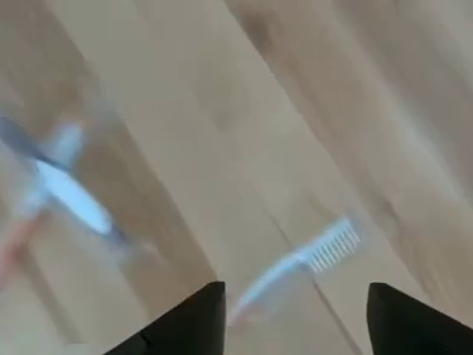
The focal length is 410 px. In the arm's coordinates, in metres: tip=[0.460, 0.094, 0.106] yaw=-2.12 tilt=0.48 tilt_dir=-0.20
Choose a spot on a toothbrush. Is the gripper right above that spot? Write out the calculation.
Toothbrush: pixel (336, 244)
Where the gripper would land: (316, 282)
Offset right in the picture ≈ 0.010 m
Offset up in the picture ≈ 0.020 m
Picture right, in the arm's axes = (cos(yaw), sin(yaw)) = (cos(-2.12), sin(-2.12)) = (-0.522, -0.853)
Picture up, in the arm's axes = (-sin(yaw), cos(yaw)) = (0.853, -0.522)
Move = offset right × picture right + offset up × picture up = 0.010 × (-0.522, -0.853) + 0.020 × (0.853, -0.522) = (0.012, -0.019) m
Target = tip + move = (0.460, 0.094) + (0.012, -0.019) = (0.472, 0.075) m
Length of the move = √(0.012² + (-0.019)²) = 0.022 m
Lined up (within 0.02 m)? 0.022 ≥ 0.02, so no
